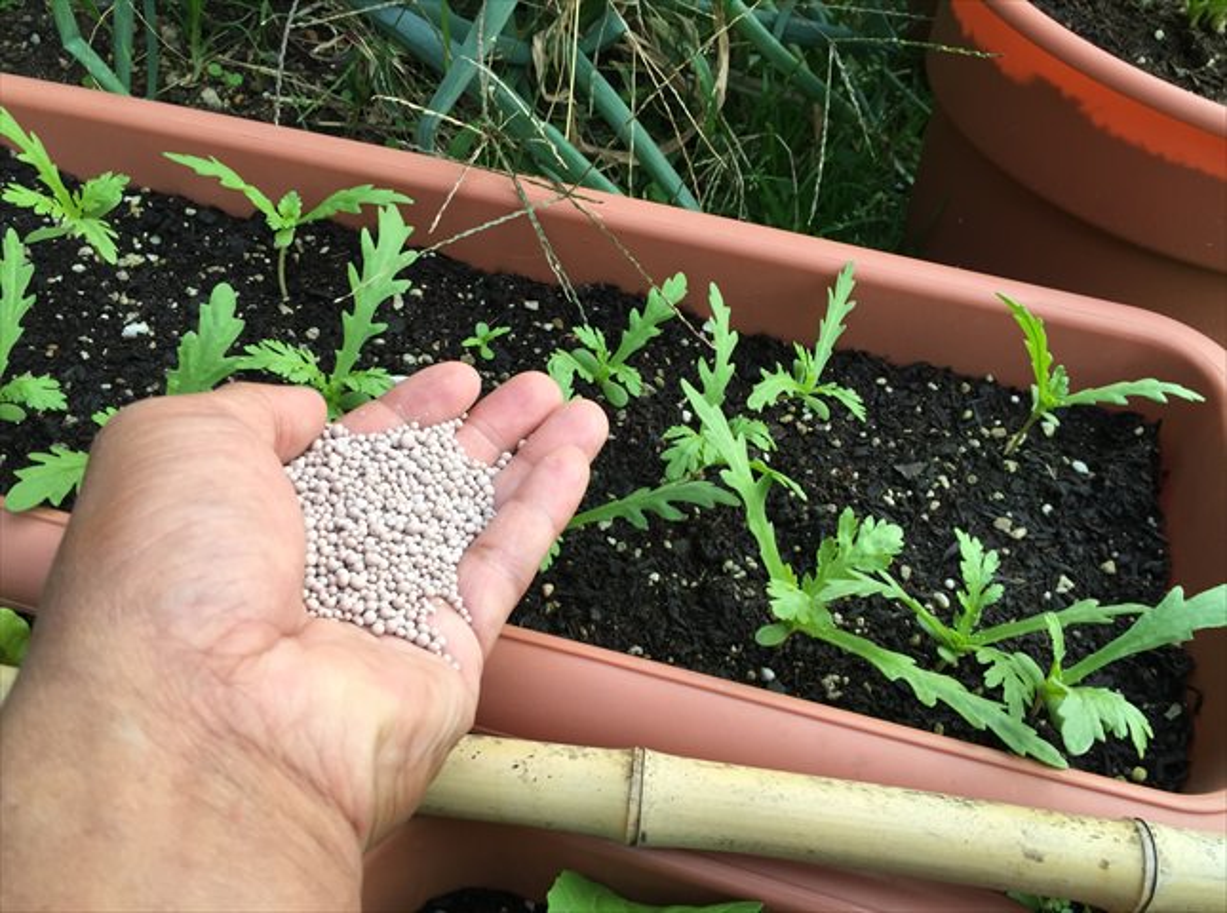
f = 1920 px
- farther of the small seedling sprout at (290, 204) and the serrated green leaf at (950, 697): the small seedling sprout
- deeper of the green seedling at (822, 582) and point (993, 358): point (993, 358)
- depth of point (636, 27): 83.4cm
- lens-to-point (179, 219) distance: 72.5cm
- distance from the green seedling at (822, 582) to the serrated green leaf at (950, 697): 5.2cm
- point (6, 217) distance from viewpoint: 71.2cm
